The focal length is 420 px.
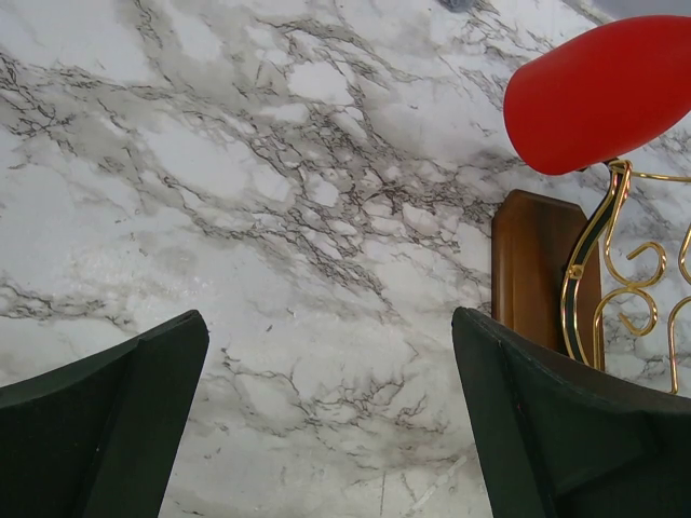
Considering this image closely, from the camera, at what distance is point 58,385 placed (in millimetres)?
81

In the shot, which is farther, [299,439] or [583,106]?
[299,439]

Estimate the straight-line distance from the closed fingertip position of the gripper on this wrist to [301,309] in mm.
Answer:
177

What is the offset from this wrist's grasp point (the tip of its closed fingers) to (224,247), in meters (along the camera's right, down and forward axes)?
(-0.084, -0.031, 0.159)

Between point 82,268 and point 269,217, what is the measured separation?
0.129m

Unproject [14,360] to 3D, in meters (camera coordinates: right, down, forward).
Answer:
(-0.201, 0.058, 0.250)

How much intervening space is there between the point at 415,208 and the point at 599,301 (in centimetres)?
22.5

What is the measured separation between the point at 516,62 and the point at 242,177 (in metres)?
0.336

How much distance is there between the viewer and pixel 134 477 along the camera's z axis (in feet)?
0.321

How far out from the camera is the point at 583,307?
0.419 meters

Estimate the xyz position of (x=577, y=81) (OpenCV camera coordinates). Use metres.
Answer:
(0.134, -0.108, 0.246)

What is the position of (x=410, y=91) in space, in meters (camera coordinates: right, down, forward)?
(0.057, -0.163, 0.396)

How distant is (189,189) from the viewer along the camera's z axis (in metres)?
0.305

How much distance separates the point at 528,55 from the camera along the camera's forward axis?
468mm

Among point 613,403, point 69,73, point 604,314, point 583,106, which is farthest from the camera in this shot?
point 604,314

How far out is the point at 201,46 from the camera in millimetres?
324

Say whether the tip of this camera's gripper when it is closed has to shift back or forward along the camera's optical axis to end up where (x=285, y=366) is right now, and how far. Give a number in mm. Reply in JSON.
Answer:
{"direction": "forward", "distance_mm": 163}

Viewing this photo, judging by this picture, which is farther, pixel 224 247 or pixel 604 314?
pixel 604 314

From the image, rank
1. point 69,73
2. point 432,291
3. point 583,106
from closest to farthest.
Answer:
1. point 583,106
2. point 69,73
3. point 432,291

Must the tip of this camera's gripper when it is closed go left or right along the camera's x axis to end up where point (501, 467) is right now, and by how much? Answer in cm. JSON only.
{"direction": "right", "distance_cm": 4.6}

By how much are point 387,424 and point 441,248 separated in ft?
0.517

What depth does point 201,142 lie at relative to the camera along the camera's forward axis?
0.313m

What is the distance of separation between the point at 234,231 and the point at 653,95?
0.896 ft

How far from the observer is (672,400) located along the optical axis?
0.069 metres

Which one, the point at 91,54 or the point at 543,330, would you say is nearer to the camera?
the point at 91,54

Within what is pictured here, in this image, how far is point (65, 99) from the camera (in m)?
0.282

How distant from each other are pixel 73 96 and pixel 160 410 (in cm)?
26.9
